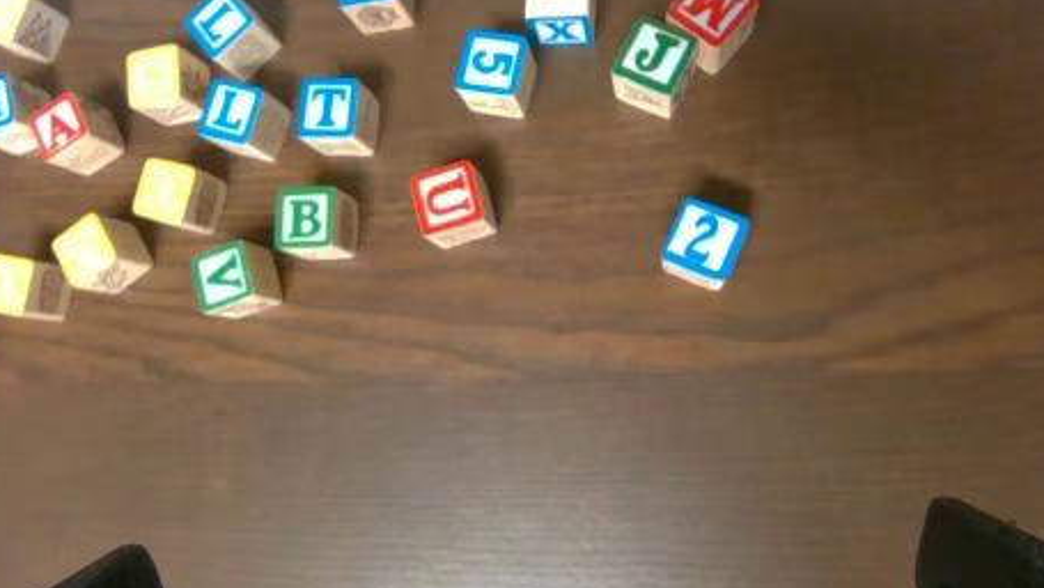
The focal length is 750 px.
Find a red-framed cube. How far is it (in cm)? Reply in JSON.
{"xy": [453, 198], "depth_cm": 34.5}
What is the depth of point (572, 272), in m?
0.361
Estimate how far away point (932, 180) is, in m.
0.333
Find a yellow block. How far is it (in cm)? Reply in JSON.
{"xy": [166, 184], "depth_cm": 37.6}
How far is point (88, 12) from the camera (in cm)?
43.5
